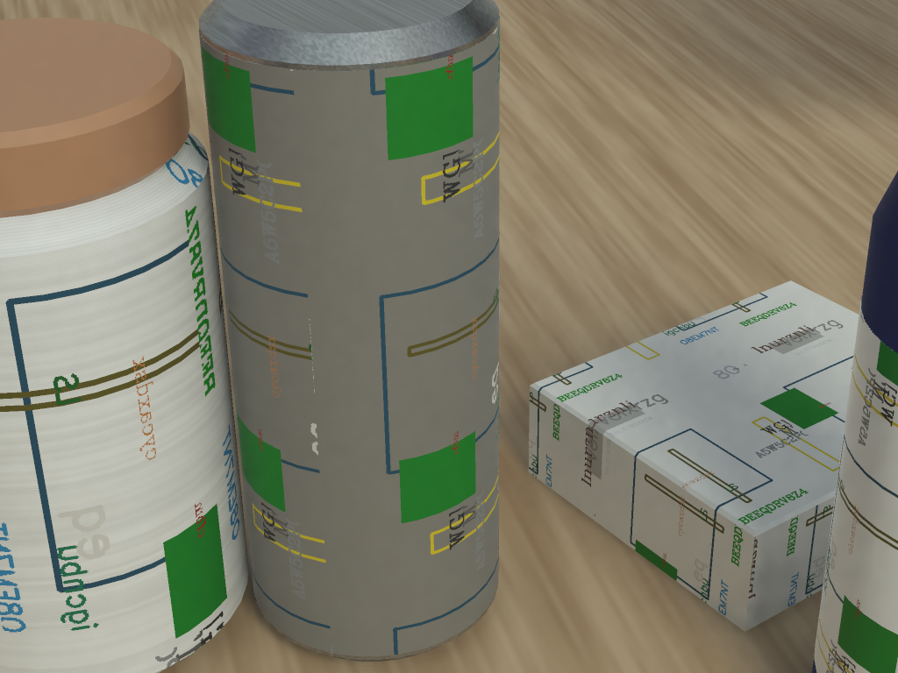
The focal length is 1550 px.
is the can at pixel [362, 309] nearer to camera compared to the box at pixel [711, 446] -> yes
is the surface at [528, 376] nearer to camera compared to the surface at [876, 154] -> yes
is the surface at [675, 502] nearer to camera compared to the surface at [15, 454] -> no
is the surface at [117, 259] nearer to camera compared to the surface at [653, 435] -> yes
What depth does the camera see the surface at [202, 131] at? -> That's 57.2 cm.
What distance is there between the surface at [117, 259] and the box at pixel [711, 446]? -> Roughly 14.1 cm.
